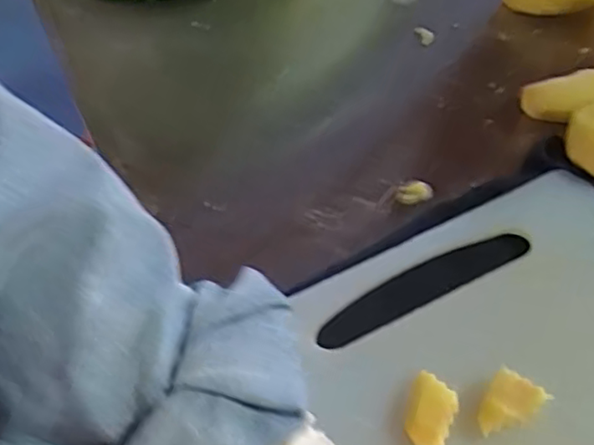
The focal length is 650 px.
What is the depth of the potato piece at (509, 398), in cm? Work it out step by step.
Endpoints: (531, 380), (480, 432)
Actual size ~ 4.0 cm
Size in pixels = sqrt((531 - 480)**2 + (432 - 380)**2) = 73 px
Distance = focal length * actual size / size in pixels = 650 * 4.0 / 73 = 35.6 cm
